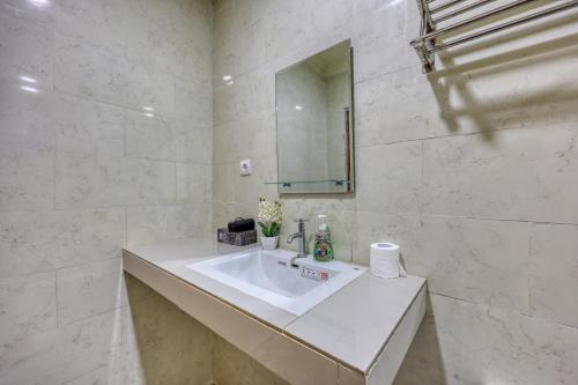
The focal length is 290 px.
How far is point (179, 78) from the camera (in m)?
1.508
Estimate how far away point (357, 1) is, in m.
1.041
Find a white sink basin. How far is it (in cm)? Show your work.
Pixel: (279, 276)
Opposite edges: (189, 267), (360, 274)
Span in pixels = sqrt((360 - 189)^2 + (274 - 267)^2) = 171 px
Real span ≈ 63.0 cm
Depth = focal length * real span / span in pixels = 290 * 63.0 / 171 = 106.8 cm
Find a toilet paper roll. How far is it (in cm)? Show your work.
Pixel: (385, 260)
Opposite edges: (375, 243), (395, 276)
Span in pixels = sqrt((395 - 375)^2 + (276 - 243)^2) = 39 px
Real span ≈ 12.3 cm
Depth = focal length * real span / span in pixels = 290 * 12.3 / 39 = 91.5 cm
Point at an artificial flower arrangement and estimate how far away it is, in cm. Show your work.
Pixel: (269, 222)
Opposite edges: (269, 200), (271, 249)
Span in pixels = sqrt((271 - 269)^2 + (249 - 200)^2) = 49 px
Real span ≈ 21.1 cm
Depth = focal length * real span / span in pixels = 290 * 21.1 / 49 = 124.9 cm
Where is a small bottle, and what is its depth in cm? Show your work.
Pixel: (323, 241)
Opposite edges: (321, 214), (324, 261)
Span in pixels = sqrt((324 - 321)^2 + (261 - 214)^2) = 47 px
Real span ≈ 17.4 cm
Depth = focal length * real span / span in pixels = 290 * 17.4 / 47 = 107.4 cm
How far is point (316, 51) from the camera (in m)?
1.163
